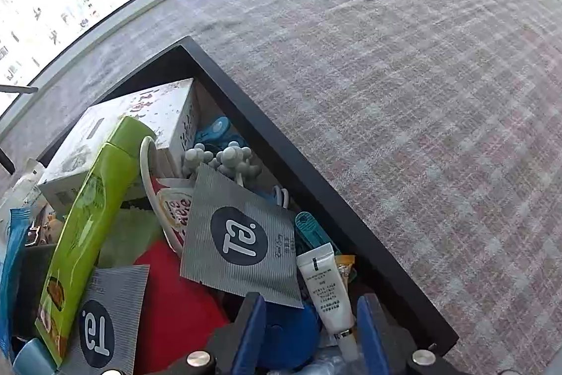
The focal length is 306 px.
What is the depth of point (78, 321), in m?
0.13
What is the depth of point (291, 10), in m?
0.33
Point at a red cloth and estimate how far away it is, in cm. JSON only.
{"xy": [169, 297], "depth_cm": 13.2}
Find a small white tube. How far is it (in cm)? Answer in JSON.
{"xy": [326, 292], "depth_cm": 16.9}
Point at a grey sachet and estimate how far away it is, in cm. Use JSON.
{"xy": [241, 238], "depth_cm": 16.5}
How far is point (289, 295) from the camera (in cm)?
16.7
